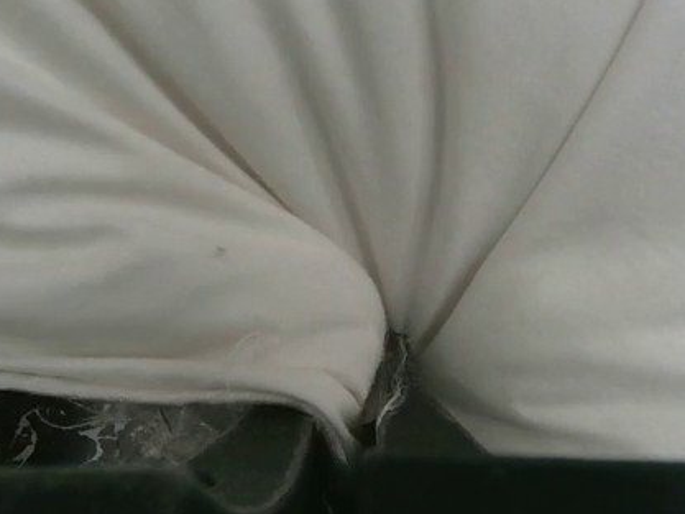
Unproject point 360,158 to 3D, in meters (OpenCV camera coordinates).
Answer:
(0.003, -0.017, 0.125)

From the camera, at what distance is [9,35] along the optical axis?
4.79 inches

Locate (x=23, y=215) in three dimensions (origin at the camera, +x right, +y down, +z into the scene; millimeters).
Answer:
(-54, -7, 125)

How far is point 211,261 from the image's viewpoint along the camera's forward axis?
12.2cm

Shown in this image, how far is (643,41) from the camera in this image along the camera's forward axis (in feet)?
0.407

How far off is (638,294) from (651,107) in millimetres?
34

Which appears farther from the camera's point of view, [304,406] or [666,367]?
[666,367]

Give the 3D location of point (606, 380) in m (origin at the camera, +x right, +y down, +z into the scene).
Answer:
(0.048, 0.022, 0.126)

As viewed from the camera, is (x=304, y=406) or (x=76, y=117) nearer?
(x=304, y=406)

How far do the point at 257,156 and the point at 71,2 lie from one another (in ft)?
0.127

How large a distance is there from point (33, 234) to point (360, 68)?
0.205 feet

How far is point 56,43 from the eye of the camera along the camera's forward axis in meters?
0.121

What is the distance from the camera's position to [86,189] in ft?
0.411

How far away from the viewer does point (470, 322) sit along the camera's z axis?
0.422 feet

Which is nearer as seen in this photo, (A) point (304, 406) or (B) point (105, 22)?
(A) point (304, 406)

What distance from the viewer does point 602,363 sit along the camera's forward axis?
12.5 cm

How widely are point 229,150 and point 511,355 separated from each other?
0.204ft

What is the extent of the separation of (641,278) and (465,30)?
2.14 inches

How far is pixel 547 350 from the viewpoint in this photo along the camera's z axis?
126mm

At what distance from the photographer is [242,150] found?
0.126 meters

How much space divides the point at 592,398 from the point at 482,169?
4.6cm
